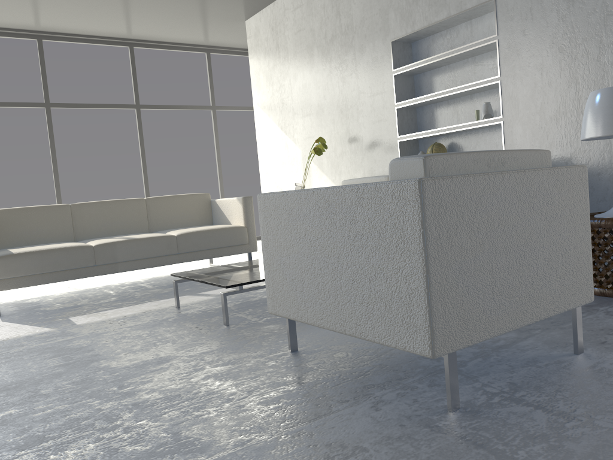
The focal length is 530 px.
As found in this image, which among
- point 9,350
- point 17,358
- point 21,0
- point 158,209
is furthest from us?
point 21,0

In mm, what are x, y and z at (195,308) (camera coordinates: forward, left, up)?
(2938, 615, -432)

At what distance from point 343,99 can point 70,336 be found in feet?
9.83

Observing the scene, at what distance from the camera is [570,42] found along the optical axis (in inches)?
115

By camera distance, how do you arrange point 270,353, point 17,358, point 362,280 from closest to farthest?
point 362,280 < point 270,353 < point 17,358

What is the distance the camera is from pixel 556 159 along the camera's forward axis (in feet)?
10.1

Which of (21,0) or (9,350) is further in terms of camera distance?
(21,0)

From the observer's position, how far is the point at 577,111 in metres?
2.94

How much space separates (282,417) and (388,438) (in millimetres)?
306

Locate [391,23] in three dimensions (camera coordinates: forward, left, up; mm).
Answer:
(4017, -645, 1565)

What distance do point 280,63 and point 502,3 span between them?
8.43 feet

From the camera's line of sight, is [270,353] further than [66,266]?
No

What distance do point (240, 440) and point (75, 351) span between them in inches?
49.8

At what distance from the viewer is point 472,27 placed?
369cm

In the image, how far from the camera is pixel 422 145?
4.19 metres

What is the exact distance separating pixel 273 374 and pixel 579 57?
2.43m

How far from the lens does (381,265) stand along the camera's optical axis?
1392 mm

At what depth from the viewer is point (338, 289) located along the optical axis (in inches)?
61.4

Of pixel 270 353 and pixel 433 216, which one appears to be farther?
pixel 270 353

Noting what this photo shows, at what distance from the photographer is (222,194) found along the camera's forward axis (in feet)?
22.3

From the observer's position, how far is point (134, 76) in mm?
6153

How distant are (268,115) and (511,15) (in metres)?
2.94

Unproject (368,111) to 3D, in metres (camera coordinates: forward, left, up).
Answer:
(4.34, -0.51, 0.97)
